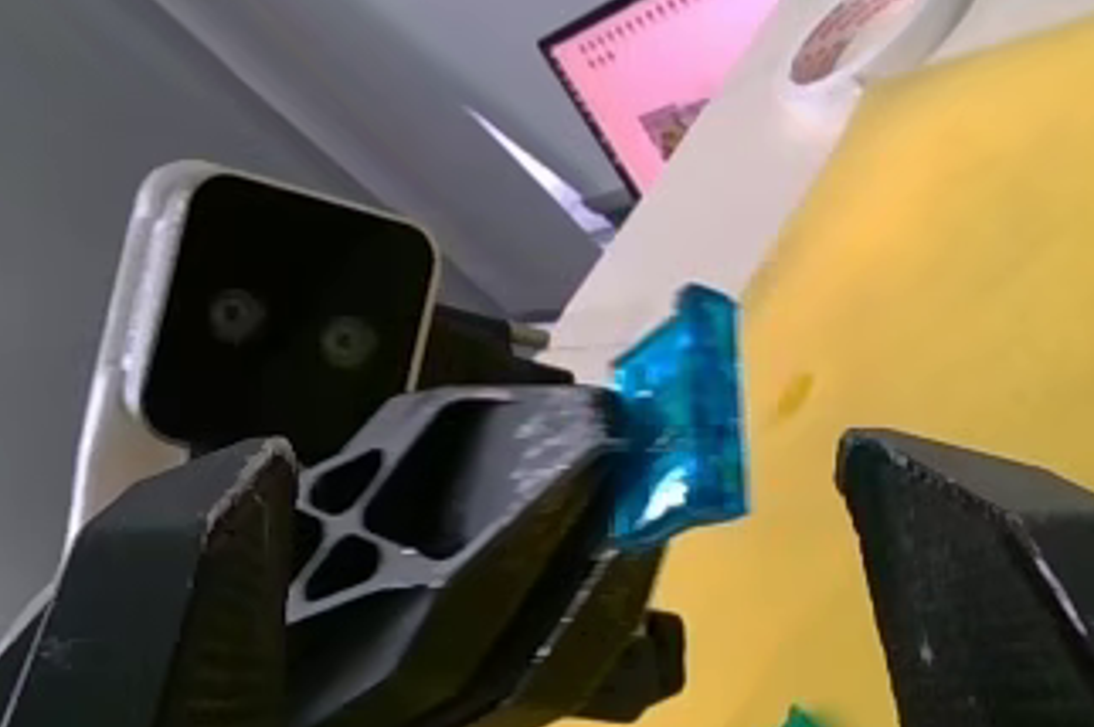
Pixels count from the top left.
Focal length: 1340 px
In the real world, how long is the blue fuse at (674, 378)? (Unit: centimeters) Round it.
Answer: 2 cm
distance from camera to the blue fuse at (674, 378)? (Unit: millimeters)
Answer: 101 mm
